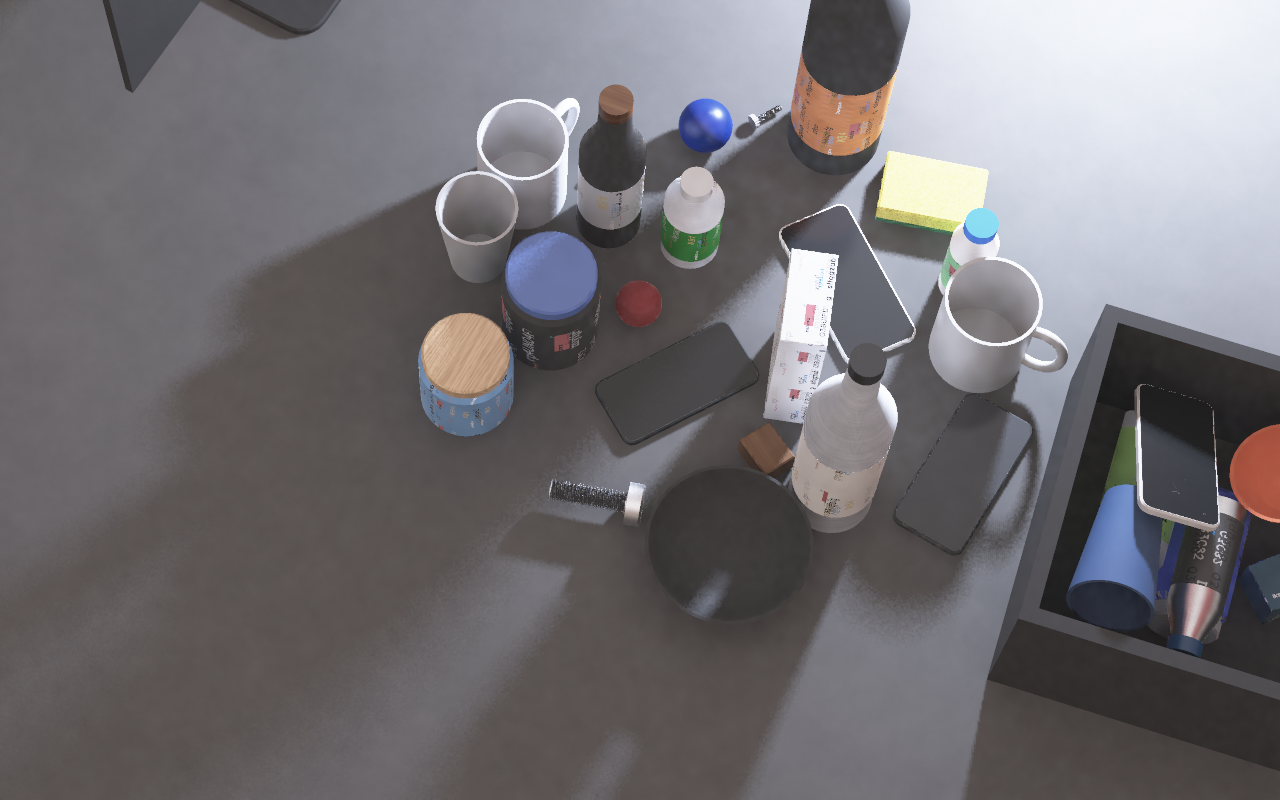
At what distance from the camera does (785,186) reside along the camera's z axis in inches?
105.10

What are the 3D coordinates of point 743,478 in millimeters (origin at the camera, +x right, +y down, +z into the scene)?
(92, 70, 2520)

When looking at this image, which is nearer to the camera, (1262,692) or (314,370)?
(1262,692)

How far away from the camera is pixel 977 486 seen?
8.372ft

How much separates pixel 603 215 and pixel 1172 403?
1.755ft

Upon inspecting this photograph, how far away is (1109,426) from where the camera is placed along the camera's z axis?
2585 millimetres

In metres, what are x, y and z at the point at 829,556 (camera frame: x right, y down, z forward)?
(0.169, 0.139, 2.529)

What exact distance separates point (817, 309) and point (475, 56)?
19.16 inches

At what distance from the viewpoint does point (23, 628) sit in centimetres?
247.3

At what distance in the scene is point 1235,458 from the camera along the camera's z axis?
2451 millimetres

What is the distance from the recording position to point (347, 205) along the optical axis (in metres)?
2.64

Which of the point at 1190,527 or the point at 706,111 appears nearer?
the point at 1190,527

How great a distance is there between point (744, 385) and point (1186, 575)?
17.21 inches

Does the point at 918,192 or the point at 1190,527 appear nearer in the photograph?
the point at 1190,527

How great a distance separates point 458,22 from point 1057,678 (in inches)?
33.57

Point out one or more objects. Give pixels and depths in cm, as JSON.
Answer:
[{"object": "ball", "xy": [638, 303], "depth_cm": 257.2}, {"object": "jar", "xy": [551, 300], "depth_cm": 248.0}]

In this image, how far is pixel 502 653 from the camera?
2482mm

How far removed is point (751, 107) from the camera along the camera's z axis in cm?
270.0
